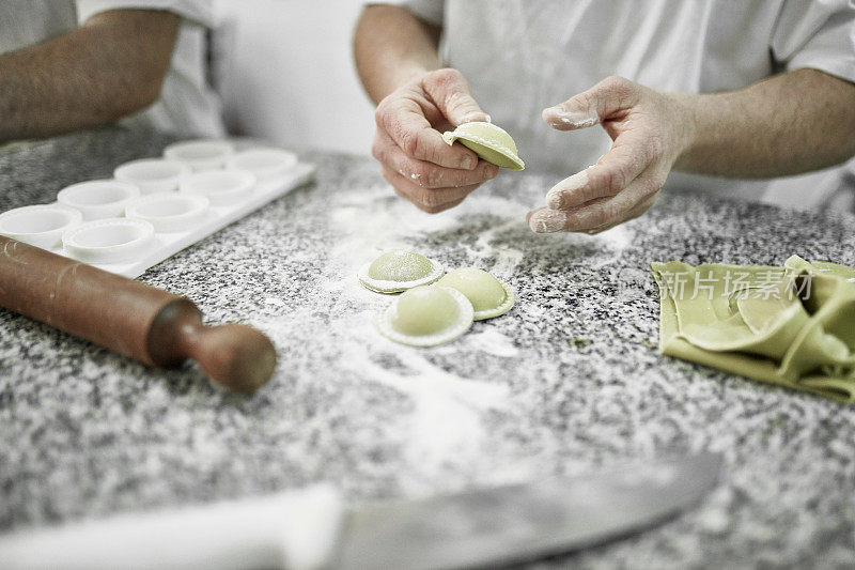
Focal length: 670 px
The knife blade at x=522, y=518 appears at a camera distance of 331 millimeters.
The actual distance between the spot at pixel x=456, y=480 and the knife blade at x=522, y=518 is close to 42 millimeters.
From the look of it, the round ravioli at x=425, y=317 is 448 millimeters from the camera.
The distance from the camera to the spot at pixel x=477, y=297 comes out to 478 millimeters.
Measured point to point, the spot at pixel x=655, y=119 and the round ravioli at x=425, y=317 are 258 millimeters apart.
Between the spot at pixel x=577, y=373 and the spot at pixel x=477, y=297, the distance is 93 millimeters.
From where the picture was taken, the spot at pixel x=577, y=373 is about 426 millimeters away.
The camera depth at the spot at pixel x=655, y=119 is 538 millimeters.
